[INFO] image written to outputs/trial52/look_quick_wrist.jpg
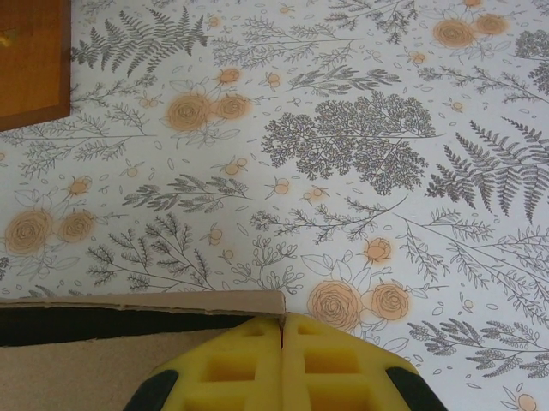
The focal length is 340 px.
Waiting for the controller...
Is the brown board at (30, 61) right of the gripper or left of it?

Left

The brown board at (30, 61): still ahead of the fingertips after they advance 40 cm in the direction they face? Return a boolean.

False

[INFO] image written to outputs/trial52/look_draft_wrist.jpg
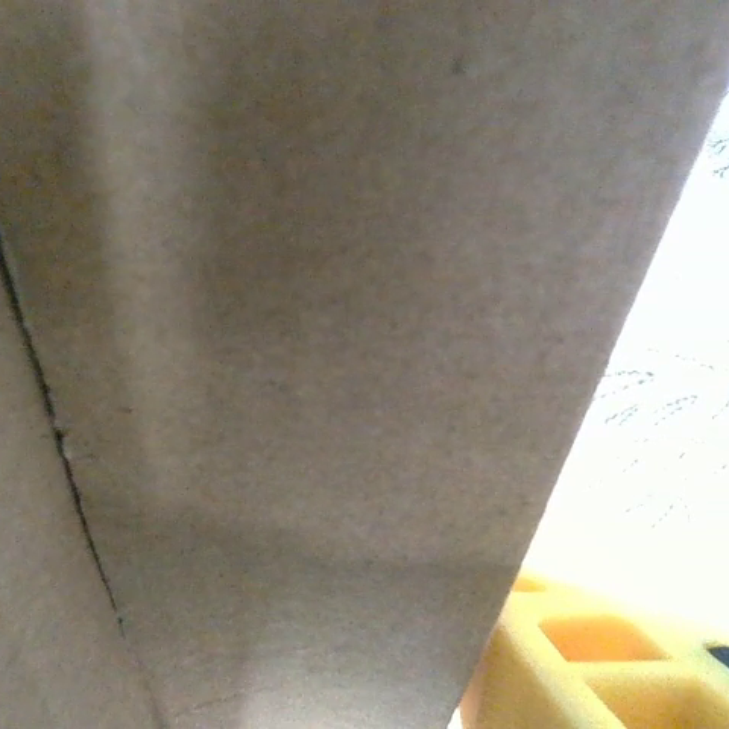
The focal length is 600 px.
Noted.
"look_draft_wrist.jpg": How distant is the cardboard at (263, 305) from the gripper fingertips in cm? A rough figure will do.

6 cm

